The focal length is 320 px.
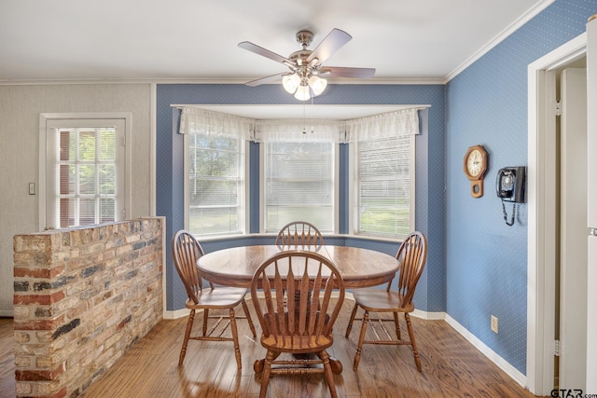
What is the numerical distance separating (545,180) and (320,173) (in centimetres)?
238

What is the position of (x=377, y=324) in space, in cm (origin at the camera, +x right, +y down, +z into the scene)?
(74, 117, 296)

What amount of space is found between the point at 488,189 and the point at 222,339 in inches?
91.1

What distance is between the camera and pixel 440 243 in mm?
3234

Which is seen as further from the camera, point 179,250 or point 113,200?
point 113,200

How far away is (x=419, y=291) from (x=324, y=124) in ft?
7.02

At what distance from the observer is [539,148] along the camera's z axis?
198cm

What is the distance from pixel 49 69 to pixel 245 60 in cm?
189

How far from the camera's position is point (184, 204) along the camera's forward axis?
3.31 m

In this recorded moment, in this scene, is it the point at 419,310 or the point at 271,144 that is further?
the point at 271,144

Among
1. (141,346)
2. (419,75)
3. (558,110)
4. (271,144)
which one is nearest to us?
(558,110)

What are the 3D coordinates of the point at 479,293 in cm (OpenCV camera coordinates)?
(149, 77, 261)

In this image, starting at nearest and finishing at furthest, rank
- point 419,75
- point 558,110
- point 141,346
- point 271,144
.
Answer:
point 558,110, point 141,346, point 419,75, point 271,144

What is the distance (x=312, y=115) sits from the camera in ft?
11.9

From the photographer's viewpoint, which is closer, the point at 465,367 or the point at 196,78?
the point at 465,367

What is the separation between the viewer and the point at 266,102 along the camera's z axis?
129 inches

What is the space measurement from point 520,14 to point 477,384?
8.05 ft

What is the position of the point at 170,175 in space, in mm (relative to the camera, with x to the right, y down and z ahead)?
(-1301, -237, 3219)

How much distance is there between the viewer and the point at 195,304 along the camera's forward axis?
7.43 feet

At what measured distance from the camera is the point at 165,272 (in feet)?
10.5

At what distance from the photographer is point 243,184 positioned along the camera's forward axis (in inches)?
153

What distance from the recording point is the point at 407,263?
8.12ft

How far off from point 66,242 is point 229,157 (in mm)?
2143
